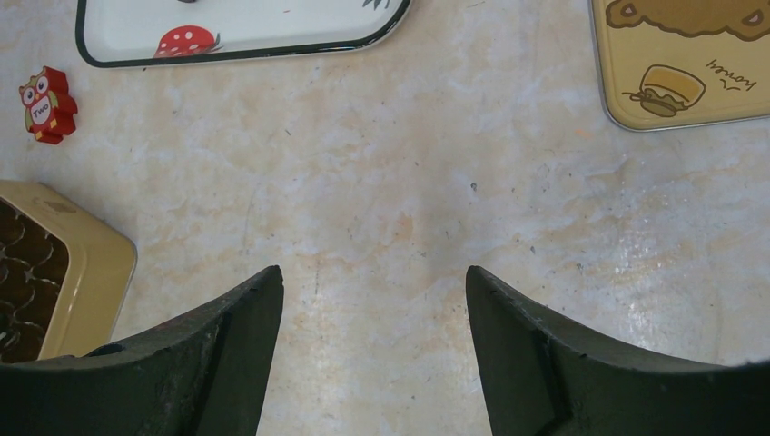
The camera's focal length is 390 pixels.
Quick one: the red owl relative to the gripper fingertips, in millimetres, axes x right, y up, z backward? (-341, 140, -249)
